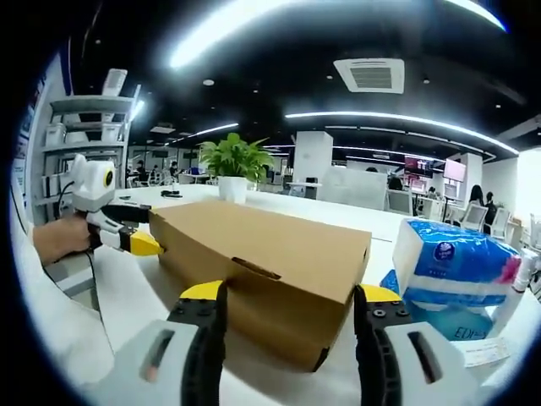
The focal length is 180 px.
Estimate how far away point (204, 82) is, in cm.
255.3
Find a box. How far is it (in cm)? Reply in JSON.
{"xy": [292, 270], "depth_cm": 10.7}
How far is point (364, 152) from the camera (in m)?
5.257
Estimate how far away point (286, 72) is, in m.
2.314
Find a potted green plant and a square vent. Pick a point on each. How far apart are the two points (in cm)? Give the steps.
Potted green plant: at (237, 161), depth ≈ 76.5 cm
Square vent: at (374, 75), depth ≈ 177.4 cm
Gap in the image plane ≈ 222.1 cm
Depth gap = 177.4 - 76.5 = 100.9 cm
Straight-line distance = √(gap in the image plane² + depth gap²) = √(222.1² + 100.9²) = 243.9 cm
